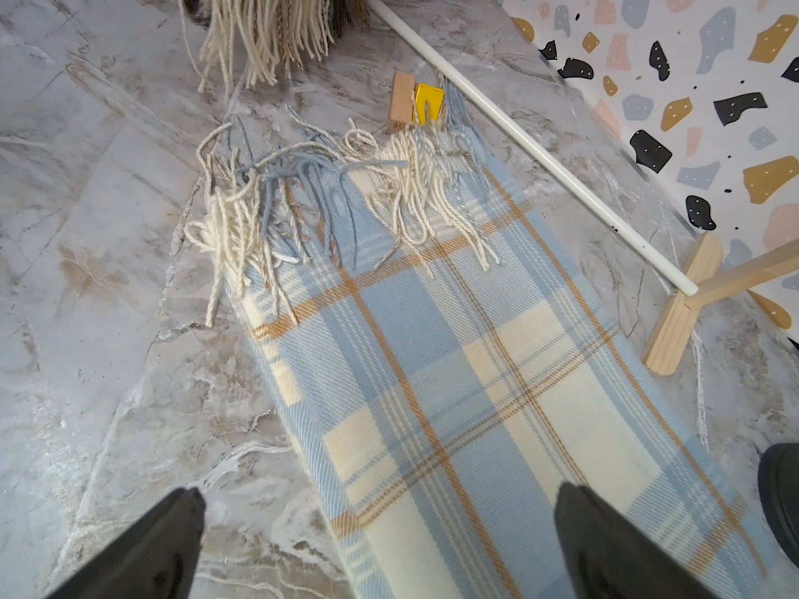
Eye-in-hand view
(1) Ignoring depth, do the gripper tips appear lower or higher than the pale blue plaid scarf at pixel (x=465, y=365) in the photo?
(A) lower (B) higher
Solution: A
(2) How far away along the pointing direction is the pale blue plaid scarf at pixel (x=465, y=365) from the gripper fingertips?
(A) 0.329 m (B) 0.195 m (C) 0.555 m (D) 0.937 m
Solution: B
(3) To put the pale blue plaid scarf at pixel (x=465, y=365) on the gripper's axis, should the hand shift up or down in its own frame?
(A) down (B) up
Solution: A
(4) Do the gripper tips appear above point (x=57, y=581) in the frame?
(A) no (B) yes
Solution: B
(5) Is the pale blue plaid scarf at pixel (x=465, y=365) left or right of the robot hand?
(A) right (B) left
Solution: A
